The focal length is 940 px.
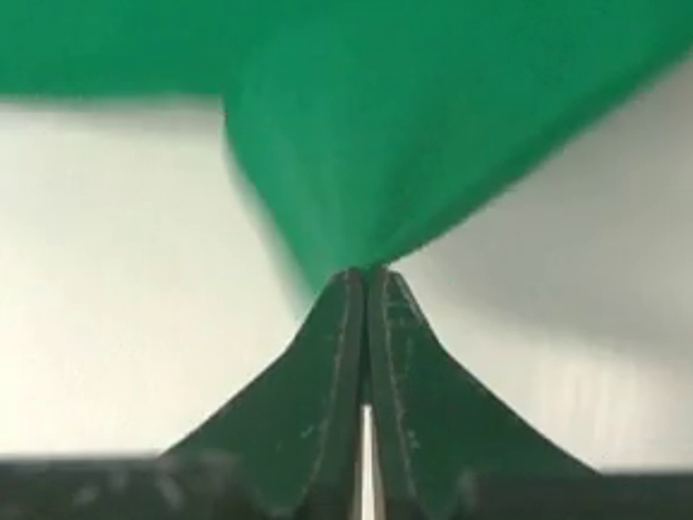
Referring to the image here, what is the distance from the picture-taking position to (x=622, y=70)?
0.327m

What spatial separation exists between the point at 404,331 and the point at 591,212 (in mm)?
285

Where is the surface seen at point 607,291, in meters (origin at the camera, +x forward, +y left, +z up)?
(0.377, -0.106, -0.012)

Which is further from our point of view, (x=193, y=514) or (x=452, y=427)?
(x=452, y=427)

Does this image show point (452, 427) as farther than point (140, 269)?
No

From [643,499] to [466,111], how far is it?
312mm

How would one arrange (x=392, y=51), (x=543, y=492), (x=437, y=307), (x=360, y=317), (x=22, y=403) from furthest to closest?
(x=22, y=403) → (x=437, y=307) → (x=392, y=51) → (x=360, y=317) → (x=543, y=492)

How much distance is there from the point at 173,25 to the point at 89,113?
0.413 ft

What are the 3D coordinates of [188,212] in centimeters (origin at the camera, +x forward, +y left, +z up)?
(46.3, 7.8, 2.4)

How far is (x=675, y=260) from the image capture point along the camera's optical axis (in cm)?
36.8

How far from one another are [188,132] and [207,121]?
1.2cm

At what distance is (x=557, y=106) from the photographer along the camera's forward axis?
33.4cm

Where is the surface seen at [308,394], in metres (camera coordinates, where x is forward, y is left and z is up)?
(0.096, 0.004, -0.013)

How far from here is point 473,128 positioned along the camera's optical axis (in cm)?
33.7

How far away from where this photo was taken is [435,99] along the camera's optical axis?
338 millimetres

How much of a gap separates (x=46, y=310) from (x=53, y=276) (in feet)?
0.057

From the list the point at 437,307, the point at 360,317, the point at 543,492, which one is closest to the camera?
the point at 543,492

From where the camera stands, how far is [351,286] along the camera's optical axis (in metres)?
0.135

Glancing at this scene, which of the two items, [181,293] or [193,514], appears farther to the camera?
[181,293]

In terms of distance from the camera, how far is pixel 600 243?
0.381 m

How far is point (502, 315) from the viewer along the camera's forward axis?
393 millimetres

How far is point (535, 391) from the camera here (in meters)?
0.383

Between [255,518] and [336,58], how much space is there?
1.068 ft
